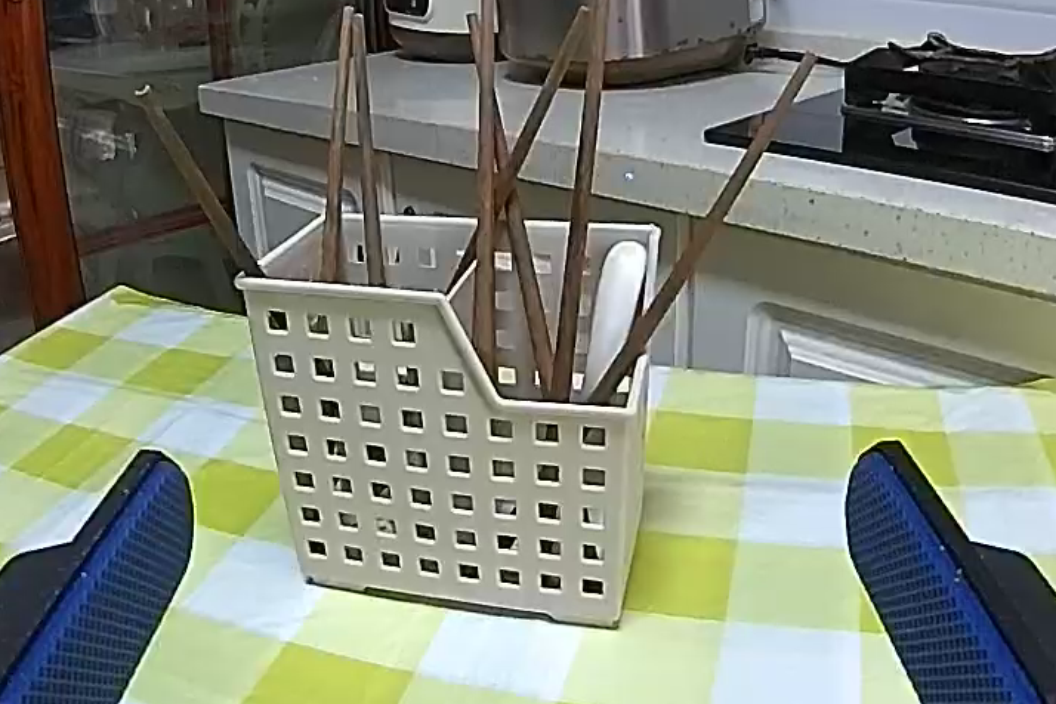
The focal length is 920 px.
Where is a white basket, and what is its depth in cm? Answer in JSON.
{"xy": [429, 485], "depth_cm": 34.1}
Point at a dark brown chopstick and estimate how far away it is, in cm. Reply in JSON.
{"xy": [644, 326], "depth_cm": 34.7}
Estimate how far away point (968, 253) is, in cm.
54.2
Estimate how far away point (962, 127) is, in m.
0.736
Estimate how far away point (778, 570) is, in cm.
37.8
